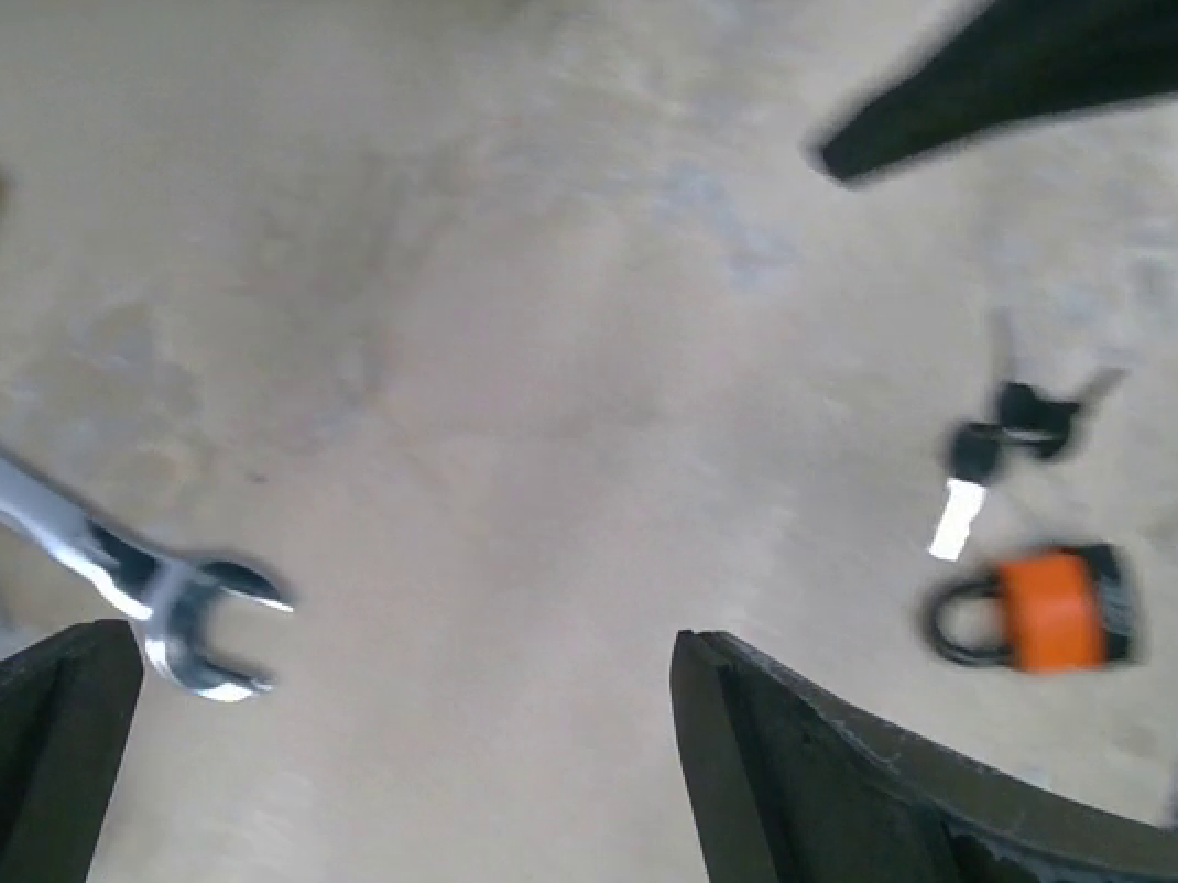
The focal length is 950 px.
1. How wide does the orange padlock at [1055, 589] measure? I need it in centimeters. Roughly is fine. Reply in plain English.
The span of the orange padlock at [1055, 589] from edge to edge is 4 cm.
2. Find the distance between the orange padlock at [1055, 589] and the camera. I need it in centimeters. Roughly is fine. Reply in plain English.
The orange padlock at [1055, 589] lies at roughly 35 cm from the camera.
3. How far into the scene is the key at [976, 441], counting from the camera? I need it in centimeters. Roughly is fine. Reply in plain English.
In camera coordinates, the key at [976, 441] has a depth of 37 cm.
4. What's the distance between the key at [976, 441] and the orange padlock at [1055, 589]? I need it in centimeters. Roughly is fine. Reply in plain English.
The key at [976, 441] and the orange padlock at [1055, 589] sit about 6 cm from each other.
